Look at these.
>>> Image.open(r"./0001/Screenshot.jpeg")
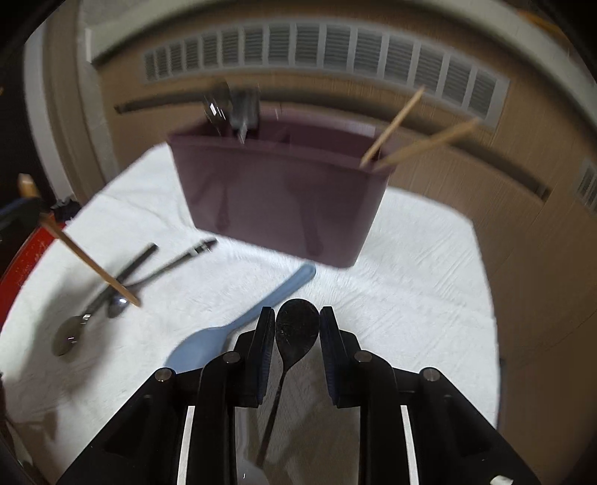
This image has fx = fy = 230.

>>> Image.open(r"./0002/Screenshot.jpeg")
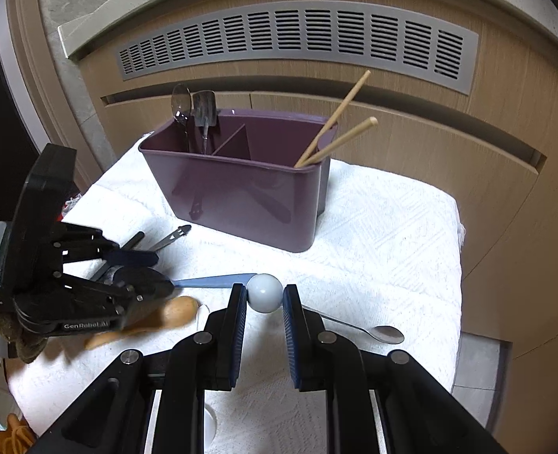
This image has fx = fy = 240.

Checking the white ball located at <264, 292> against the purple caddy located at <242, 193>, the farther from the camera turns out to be the purple caddy.
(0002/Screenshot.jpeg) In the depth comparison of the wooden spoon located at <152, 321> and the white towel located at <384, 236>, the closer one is the wooden spoon.
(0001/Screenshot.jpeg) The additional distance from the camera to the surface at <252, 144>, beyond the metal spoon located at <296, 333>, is 3.6 cm.
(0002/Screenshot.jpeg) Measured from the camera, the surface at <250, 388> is 15.7 cm away.
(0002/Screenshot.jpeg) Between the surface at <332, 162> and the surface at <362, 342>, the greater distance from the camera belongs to the surface at <332, 162>.
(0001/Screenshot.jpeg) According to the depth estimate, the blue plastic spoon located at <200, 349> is 13.3 cm from the camera.
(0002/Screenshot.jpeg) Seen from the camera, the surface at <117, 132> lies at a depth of 49.7 cm.
